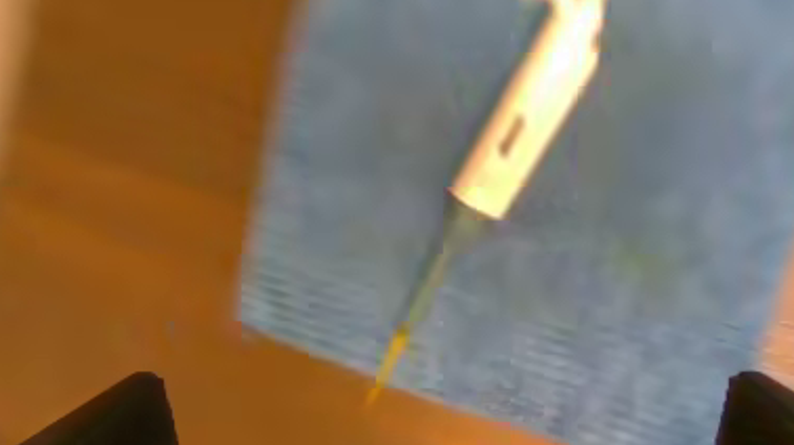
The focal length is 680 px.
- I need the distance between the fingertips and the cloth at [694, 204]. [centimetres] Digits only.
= 23.9
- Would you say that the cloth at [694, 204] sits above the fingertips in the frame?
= yes
